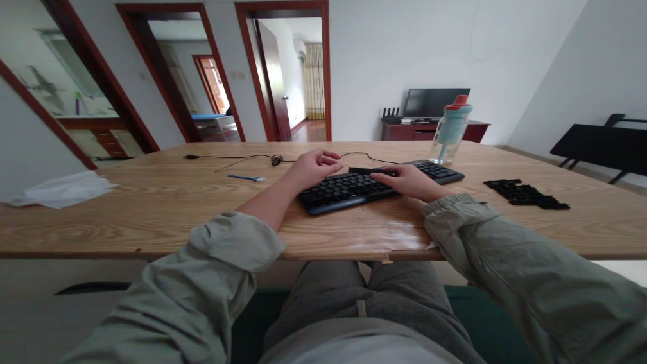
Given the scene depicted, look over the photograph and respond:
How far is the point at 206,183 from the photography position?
1.697 feet

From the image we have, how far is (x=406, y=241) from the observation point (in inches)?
11.64

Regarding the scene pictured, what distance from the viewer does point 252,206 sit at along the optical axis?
30.3 cm

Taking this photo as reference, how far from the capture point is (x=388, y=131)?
91.82 inches

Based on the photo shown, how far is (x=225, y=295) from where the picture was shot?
210mm

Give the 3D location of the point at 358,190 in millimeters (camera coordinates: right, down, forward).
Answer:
(77, 25, 424)

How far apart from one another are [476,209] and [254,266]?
0.30m

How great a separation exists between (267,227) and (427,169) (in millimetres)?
449

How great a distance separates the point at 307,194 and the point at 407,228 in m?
0.20

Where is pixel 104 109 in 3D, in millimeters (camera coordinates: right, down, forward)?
(-2561, -1119, 2464)

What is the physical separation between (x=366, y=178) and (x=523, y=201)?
323 millimetres

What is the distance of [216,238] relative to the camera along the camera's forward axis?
22.4 centimetres

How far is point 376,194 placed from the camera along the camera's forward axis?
0.42 meters

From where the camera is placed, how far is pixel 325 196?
40.3 centimetres

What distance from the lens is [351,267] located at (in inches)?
23.90

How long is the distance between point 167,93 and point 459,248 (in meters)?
3.42

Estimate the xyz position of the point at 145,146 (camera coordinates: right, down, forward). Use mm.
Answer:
(-2144, -572, 2510)
